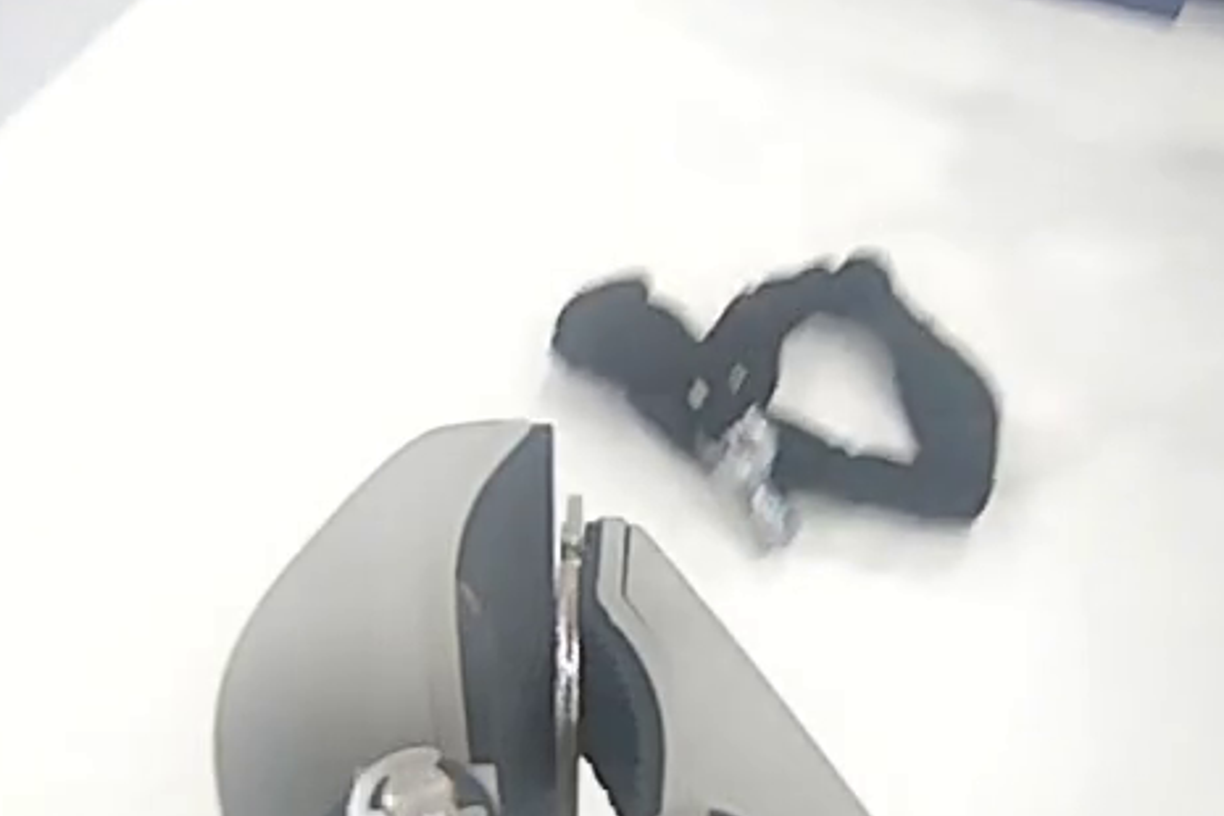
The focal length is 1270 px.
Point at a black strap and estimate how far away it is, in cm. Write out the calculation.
Position in the image: (688, 380)
Edge pixels: (553, 331), (995, 403)
Span in pixels = √((995 - 553)² + (403 - 331)²) = 448 px
Real span ≈ 17.1 cm
Depth = focal length · real span / span in pixels = 1270 · 17.1 / 448 = 48.5 cm
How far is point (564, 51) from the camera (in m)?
0.649
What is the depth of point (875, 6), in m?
0.689
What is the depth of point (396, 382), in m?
0.500
